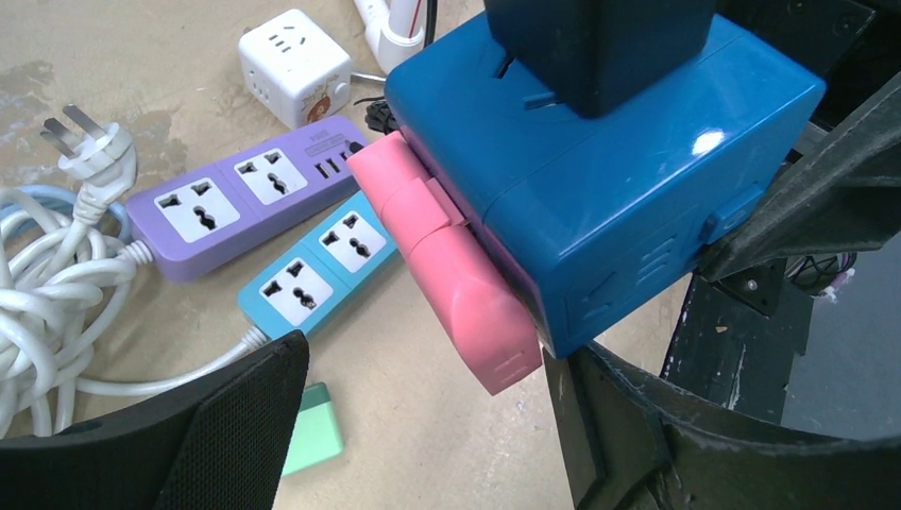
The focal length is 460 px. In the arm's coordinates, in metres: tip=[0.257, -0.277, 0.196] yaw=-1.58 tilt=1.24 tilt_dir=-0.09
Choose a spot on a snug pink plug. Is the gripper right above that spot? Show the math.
Snug pink plug: at (446, 266)
Where the gripper would land: (433, 333)
Error right in the image ≈ -0.010 m (measured in the arm's xy plane; from this camera angle, the point appears right of the landing spot)
Error up in the image ≈ -0.001 m
Image right, in the arm's axes = (cos(yaw), sin(yaw)) = (cos(-1.58), sin(-1.58)) = (-0.009, -1.000)
Image up, in the arm's axes = (-sin(yaw), cos(yaw)) = (1.000, -0.009)
Move = error right · image right + error up · image up = -0.010 · (-0.009, -1.000) + (-0.001) · (1.000, -0.009) = (-0.001, 0.010) m
Target = tip + move = (0.257, -0.277) + (-0.001, 0.010) = (0.256, -0.267) m
Length of the move = √((-0.001)² + 0.010²) = 0.010 m
Lined up (within 0.02 m)? 0.010 < 0.02, so yes
